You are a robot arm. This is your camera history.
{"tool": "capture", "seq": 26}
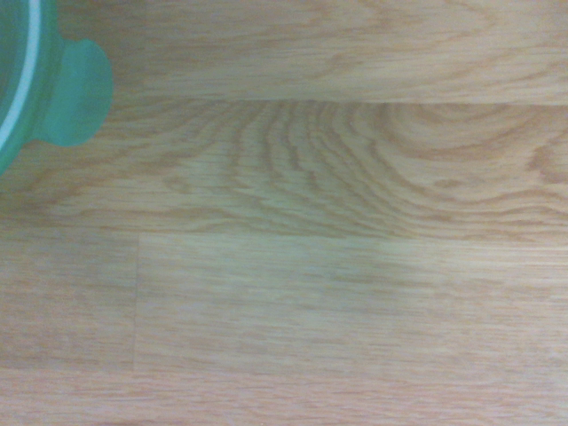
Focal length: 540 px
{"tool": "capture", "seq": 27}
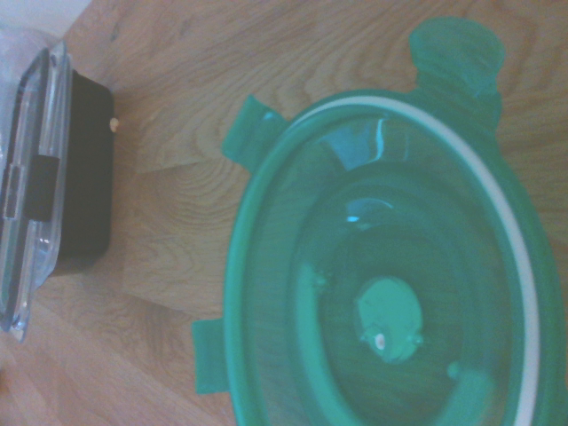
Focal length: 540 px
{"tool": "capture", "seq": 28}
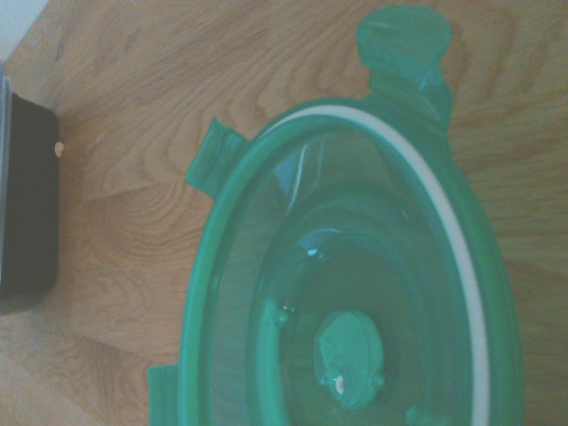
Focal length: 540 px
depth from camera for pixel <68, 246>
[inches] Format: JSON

{"value_in": 17.4}

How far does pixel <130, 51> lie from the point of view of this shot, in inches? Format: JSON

{"value_in": 14.7}

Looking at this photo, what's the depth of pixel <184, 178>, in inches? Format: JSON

{"value_in": 11.6}

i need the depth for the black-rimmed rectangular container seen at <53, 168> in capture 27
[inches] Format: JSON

{"value_in": 17.9}

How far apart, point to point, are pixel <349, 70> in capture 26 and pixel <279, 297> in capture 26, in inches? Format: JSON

{"value_in": 3.7}

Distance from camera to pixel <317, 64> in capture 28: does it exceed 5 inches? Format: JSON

{"value": true}

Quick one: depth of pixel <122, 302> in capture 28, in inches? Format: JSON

{"value_in": 13.7}

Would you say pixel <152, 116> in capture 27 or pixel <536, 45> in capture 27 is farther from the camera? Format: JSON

{"value": "pixel <152, 116> in capture 27"}

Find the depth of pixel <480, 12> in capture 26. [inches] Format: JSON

{"value_in": 8.2}

